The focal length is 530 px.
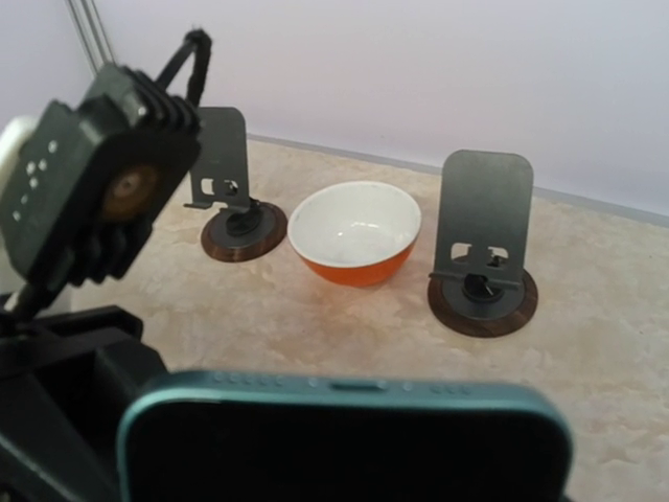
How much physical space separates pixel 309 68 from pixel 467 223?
0.341 meters

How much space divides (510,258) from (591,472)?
0.528 ft

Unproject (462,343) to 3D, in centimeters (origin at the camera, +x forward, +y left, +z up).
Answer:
(41.6, -10.7, -7.4)

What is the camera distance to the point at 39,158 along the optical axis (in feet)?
0.355

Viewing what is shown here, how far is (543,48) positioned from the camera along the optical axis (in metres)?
0.474

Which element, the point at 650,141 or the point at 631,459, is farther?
the point at 650,141

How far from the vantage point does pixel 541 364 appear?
38.9 cm

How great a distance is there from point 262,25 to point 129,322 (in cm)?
53.7

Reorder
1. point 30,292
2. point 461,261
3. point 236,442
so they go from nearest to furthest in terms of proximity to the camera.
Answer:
point 236,442, point 30,292, point 461,261

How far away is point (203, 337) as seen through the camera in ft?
1.515

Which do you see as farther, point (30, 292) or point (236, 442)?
point (30, 292)

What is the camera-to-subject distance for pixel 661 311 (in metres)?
0.405

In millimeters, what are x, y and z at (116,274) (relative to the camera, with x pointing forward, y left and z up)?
(138, 57, -6)

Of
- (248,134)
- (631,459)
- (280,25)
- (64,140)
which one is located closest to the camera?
(64,140)

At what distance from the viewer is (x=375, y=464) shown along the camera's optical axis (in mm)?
74

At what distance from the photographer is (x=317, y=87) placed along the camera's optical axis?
25.60 inches

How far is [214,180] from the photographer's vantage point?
510 millimetres

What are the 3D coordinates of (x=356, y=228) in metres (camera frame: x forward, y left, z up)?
(0.508, -0.026, 0.022)

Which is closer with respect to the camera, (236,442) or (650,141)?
(236,442)

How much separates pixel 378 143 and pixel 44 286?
0.571 metres

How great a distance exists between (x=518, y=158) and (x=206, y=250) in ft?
1.069

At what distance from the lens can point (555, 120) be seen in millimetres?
515
